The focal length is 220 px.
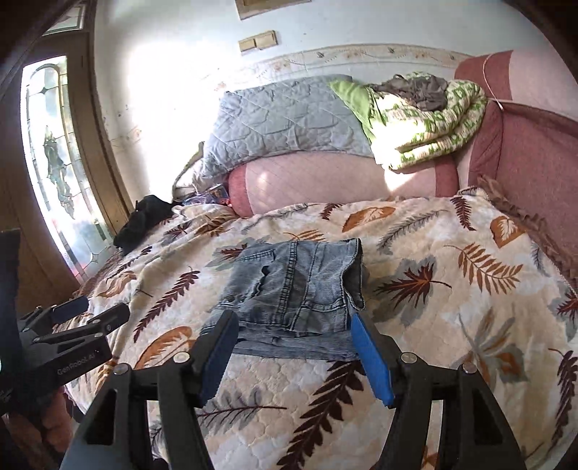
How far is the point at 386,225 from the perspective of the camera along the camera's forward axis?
491 millimetres

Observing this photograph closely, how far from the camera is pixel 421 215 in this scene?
0.499 meters

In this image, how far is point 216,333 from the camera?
0.101 m

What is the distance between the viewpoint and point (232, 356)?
28.6cm

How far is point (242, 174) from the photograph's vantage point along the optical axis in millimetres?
732

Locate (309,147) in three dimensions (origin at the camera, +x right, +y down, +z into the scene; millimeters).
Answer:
(53, -336, 634)

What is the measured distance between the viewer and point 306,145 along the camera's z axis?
0.627m

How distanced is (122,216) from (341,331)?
1.430 meters

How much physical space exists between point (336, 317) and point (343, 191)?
48.6 cm

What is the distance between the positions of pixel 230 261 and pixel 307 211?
28.3 cm

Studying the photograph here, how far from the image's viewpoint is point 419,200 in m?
0.568

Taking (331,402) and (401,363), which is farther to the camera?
(331,402)

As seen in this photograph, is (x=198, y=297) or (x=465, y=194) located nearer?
(x=198, y=297)

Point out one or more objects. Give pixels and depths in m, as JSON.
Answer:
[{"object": "leaf-print quilted bedspread", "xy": [452, 290], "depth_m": 0.289}, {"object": "folded grey-blue denim pants", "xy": [296, 290], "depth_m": 0.326}]

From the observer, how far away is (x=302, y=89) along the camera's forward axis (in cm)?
63.2

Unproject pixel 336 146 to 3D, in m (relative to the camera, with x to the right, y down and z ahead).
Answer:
(0.132, -0.327, 0.605)

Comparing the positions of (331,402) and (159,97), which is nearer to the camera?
(331,402)

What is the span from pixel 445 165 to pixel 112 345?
39.51 inches
